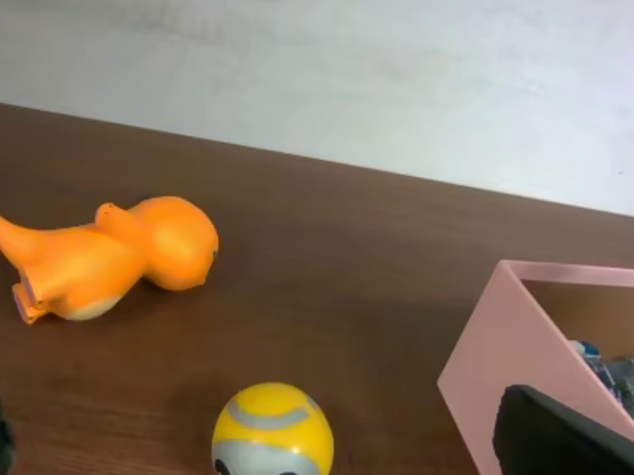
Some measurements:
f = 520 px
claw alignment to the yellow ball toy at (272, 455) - 7 millimeters right / 114 millimeters down.
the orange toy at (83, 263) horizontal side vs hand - Left.
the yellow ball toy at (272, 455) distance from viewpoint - 225 millimeters.
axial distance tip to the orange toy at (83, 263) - 196 millimeters.
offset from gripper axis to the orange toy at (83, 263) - 104 millimeters left / 78 millimeters down.
